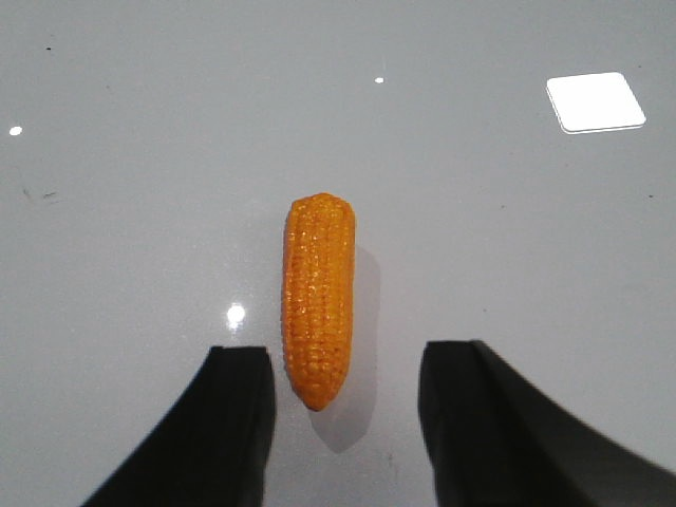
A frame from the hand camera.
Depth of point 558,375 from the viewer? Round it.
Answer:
29 cm
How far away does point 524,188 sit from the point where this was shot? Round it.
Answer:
38 cm
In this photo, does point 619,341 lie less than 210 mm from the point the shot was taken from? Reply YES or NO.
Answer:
NO
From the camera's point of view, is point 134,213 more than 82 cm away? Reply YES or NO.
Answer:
NO
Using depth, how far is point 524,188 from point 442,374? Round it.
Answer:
30 cm
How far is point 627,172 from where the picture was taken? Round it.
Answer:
37 cm
